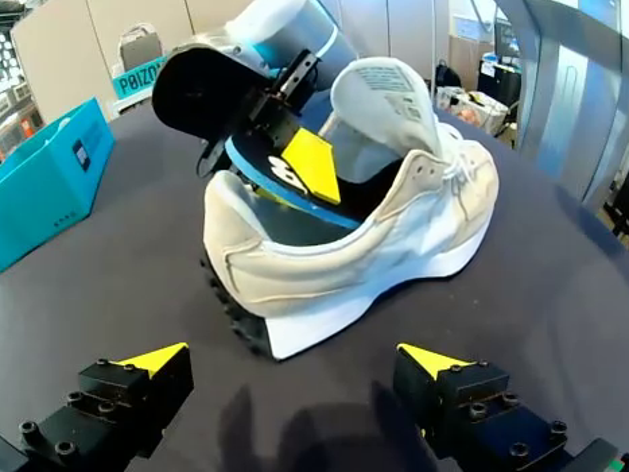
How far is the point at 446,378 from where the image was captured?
0.065 m

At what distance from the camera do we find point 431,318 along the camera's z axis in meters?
0.199

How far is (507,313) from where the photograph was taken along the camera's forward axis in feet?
0.623

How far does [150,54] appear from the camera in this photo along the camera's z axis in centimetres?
124.5

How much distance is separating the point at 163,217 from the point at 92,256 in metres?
0.114

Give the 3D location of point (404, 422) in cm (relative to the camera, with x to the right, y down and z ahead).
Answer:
(6.0, 11.9, 14.8)

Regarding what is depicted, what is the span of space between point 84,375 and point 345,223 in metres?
0.134

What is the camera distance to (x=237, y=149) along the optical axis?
5.34 inches

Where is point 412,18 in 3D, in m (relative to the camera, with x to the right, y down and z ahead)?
(0.929, -1.957, 1.907)

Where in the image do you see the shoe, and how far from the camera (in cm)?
(350, 248), 14.9 cm

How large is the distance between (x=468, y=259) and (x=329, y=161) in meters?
0.152

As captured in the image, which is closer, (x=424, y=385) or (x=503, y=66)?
(x=424, y=385)

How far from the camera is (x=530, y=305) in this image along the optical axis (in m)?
0.190

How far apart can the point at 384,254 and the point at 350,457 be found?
0.130 meters

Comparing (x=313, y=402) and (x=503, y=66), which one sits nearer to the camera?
(x=313, y=402)

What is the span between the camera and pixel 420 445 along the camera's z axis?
135 mm

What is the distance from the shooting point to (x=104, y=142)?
0.492 metres
